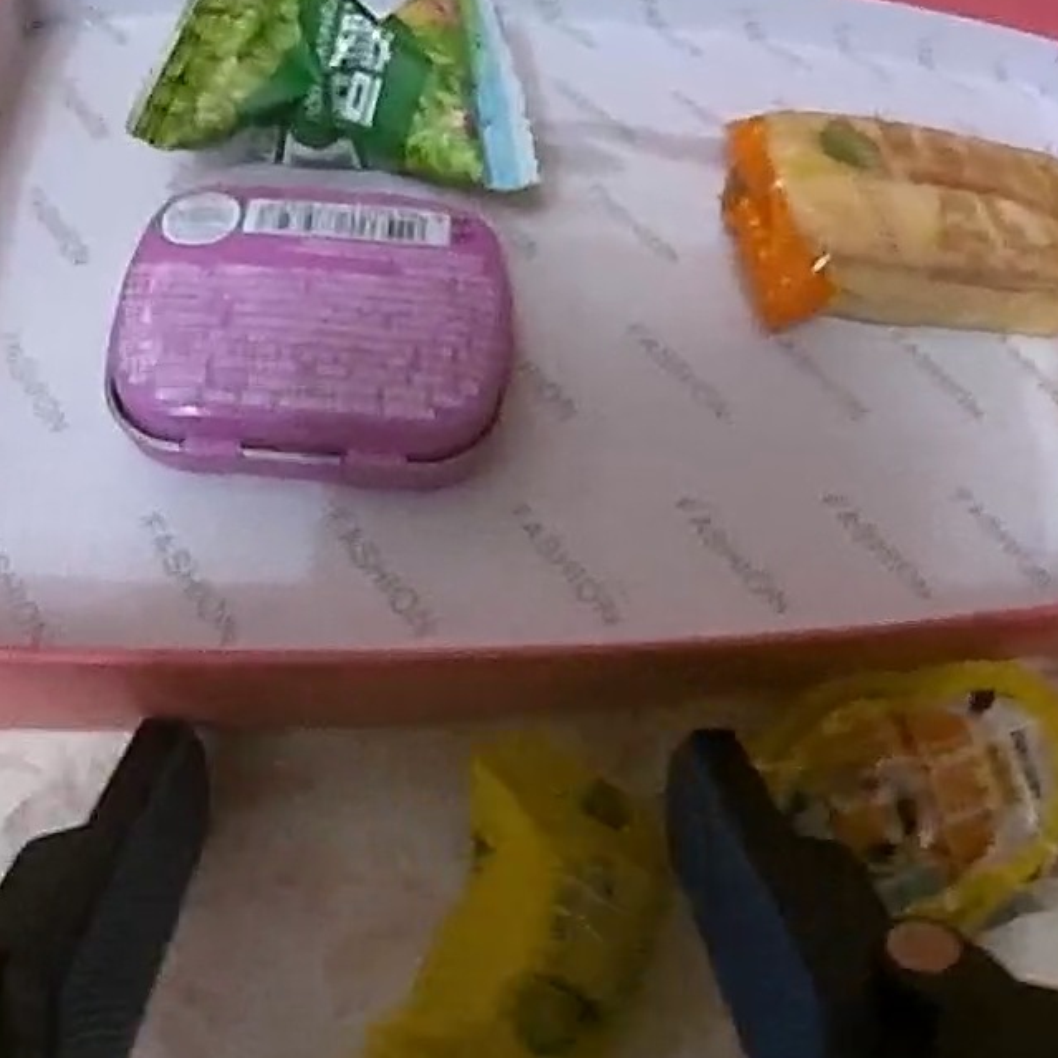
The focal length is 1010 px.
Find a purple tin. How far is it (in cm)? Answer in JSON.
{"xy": [315, 340], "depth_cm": 14.2}
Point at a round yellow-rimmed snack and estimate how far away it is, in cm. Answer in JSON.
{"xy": [934, 792], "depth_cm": 11.1}
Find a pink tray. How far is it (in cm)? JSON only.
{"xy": [302, 669], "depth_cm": 10.5}
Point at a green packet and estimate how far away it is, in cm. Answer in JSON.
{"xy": [328, 76], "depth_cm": 16.1}
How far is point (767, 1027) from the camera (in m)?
0.08
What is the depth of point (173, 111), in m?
0.17
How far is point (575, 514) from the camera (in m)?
0.15
